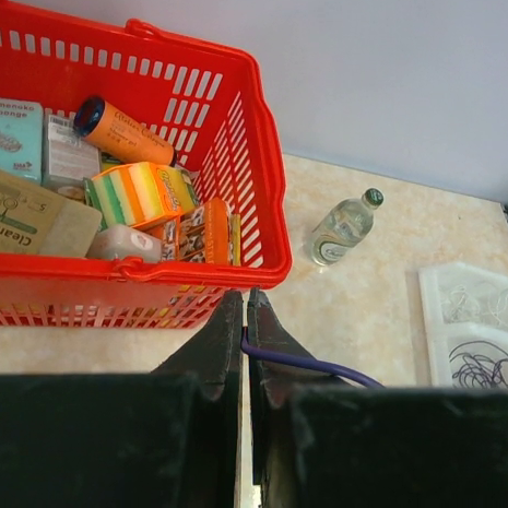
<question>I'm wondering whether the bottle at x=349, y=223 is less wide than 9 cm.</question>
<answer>Yep.</answer>
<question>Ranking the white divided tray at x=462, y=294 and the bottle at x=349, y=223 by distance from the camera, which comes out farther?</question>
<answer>white divided tray</answer>
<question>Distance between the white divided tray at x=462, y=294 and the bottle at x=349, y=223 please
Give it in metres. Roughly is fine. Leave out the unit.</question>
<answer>0.30</answer>
